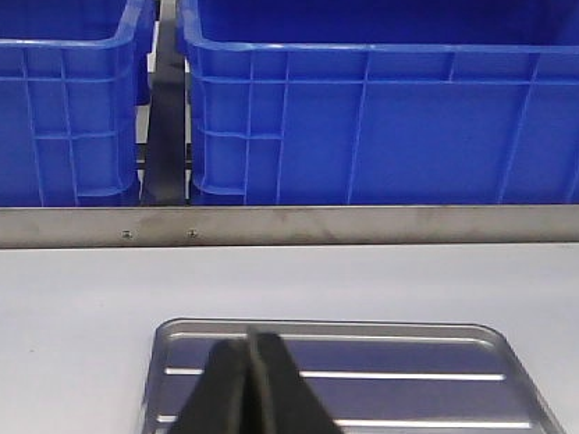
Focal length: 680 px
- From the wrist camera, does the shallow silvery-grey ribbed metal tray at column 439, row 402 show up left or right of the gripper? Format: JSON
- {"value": "right"}
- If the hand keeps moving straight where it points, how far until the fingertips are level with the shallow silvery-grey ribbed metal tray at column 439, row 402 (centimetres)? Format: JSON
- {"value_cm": 24.9}
